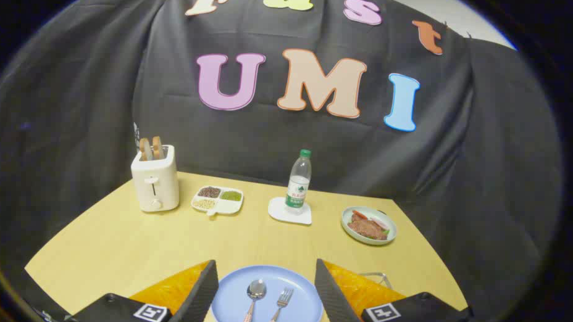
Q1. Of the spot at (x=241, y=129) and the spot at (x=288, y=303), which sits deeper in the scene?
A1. the spot at (x=241, y=129)

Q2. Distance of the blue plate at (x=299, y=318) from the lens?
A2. about 22.8 cm

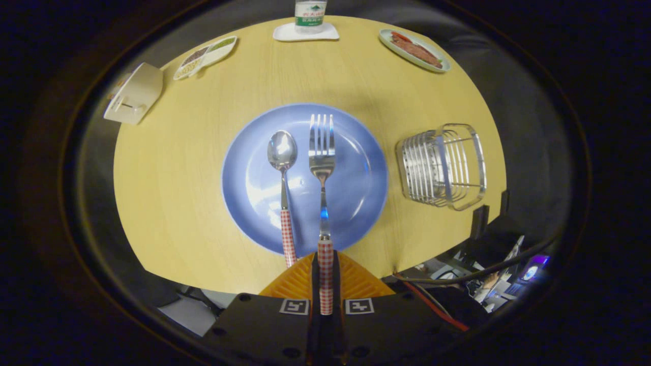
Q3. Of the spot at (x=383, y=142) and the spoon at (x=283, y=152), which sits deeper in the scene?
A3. the spot at (x=383, y=142)

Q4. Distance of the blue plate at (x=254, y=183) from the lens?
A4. about 18.7 cm

